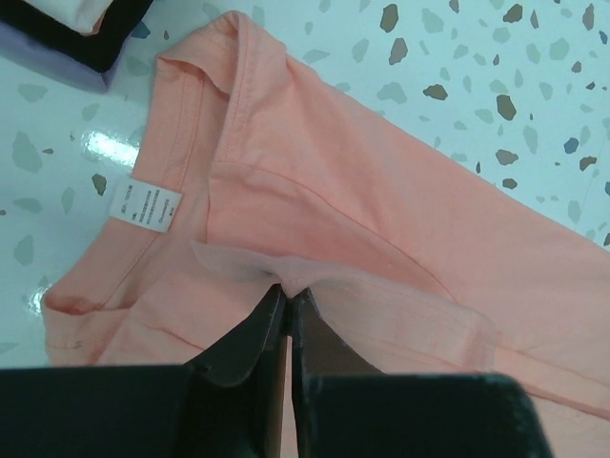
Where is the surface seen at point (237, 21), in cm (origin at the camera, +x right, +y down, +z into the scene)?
(-4.2, -11.9, 20.9)

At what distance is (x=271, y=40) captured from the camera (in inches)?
8.42

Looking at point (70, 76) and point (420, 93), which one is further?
point (420, 93)

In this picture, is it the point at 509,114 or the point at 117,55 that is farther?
the point at 509,114

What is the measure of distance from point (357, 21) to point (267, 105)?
9.3 centimetres

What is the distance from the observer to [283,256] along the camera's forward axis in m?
0.242

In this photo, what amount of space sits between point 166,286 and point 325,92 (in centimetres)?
15.3

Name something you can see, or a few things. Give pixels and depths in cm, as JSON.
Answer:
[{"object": "white neck label", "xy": [145, 204], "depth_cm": 21.6}]

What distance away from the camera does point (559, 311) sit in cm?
30.7

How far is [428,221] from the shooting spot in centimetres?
27.0

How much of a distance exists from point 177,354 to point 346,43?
0.741 ft

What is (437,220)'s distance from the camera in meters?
0.271

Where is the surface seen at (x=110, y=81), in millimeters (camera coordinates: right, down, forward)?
(-116, -87, 212)

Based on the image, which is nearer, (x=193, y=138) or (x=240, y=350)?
(x=240, y=350)

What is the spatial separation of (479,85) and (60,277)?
31.0 cm

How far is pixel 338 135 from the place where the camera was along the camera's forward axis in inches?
9.57

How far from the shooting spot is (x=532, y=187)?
0.963 feet

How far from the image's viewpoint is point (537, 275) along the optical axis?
0.979 ft
